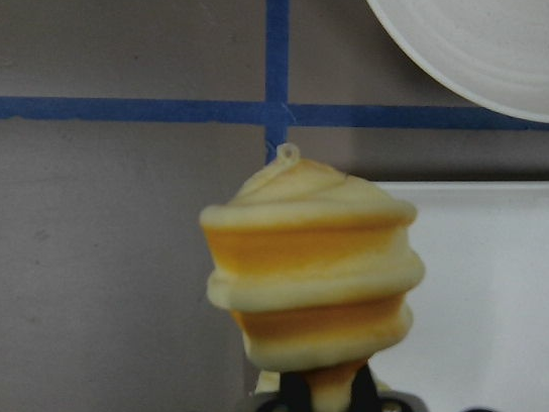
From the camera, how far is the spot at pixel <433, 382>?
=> 244 mm.
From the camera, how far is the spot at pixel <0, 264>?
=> 232 mm.
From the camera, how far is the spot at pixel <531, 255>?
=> 225 mm.
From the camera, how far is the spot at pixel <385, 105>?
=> 209 mm.
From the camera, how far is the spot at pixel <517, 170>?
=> 215 mm.
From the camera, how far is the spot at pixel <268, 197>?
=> 123 mm.
